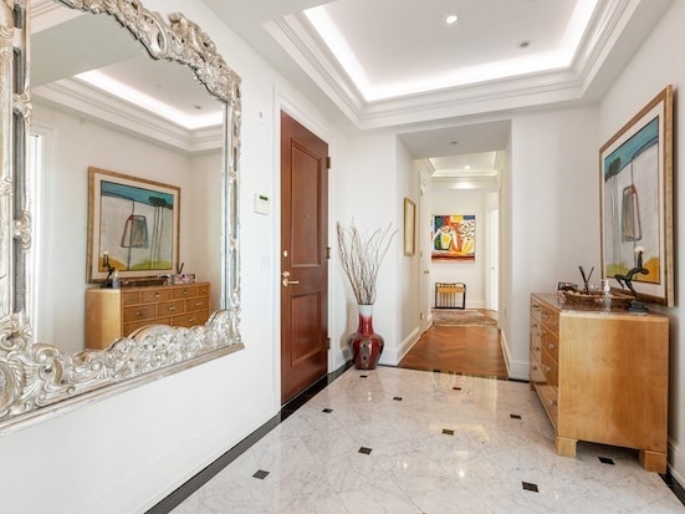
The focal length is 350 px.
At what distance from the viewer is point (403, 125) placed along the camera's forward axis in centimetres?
374

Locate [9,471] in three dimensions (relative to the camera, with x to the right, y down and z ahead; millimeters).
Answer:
(-1108, 711, 1166)

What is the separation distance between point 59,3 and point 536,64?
3399 millimetres

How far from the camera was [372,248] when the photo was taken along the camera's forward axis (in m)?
4.00

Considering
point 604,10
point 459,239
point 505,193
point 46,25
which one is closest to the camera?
point 46,25

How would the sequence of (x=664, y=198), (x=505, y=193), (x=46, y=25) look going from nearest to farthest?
1. (x=46, y=25)
2. (x=664, y=198)
3. (x=505, y=193)

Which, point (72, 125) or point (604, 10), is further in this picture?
point (604, 10)

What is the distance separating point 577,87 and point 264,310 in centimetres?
322

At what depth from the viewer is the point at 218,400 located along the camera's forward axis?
212cm

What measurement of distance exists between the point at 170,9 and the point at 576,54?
291 centimetres

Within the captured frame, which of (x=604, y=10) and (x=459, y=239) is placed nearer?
(x=604, y=10)

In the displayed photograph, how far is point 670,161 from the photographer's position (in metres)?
1.90

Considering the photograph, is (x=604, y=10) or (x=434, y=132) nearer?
(x=604, y=10)

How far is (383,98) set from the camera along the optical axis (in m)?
3.63

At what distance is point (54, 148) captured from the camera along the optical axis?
52.2 inches

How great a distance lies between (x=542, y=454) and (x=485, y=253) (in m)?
6.45

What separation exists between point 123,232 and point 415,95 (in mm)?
2940

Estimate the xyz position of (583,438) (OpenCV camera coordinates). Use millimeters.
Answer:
(1377, 1038, 2028)

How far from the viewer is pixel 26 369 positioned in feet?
3.91

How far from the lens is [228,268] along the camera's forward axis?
2.17 m

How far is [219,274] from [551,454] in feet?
7.37

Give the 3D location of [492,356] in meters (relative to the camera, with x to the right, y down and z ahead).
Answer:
(1.77, 1.18, 4.19)

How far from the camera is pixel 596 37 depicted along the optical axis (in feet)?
8.17
